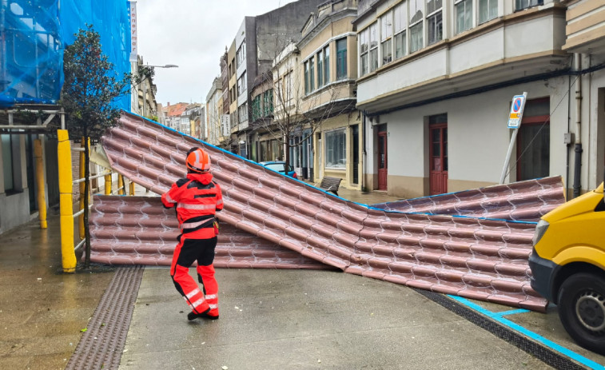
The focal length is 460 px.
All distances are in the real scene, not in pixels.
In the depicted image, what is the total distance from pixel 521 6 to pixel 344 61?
10.8 m

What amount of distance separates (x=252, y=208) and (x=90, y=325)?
345 cm

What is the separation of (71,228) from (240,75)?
38.9m

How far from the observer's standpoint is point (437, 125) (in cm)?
1558

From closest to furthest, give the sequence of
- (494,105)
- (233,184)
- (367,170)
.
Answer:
(233,184) → (494,105) → (367,170)

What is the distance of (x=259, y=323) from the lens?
16.3 ft

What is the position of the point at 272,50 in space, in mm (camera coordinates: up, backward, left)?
(11368, -39281, 2571)

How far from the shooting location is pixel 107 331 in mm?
4695

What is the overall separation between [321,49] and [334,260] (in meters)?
17.2

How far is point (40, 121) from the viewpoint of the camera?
6.84 meters

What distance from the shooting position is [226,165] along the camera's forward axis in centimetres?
848

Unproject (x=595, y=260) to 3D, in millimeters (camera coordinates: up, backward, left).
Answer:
(-650, -4016, -2539)

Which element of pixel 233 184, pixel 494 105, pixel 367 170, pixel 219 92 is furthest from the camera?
pixel 219 92

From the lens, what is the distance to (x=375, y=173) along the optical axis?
20.1 metres

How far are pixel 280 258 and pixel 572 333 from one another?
4.24 m

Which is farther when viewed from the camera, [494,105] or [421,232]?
[494,105]

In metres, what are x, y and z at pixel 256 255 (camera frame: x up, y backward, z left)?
(-1.13, -7.42, 0.73)

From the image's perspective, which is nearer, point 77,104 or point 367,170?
point 77,104

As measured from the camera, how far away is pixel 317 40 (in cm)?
2320

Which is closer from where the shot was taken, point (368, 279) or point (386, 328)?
point (386, 328)

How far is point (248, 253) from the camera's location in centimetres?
742

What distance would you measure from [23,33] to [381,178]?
50.5 ft

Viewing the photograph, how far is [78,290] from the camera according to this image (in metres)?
6.03
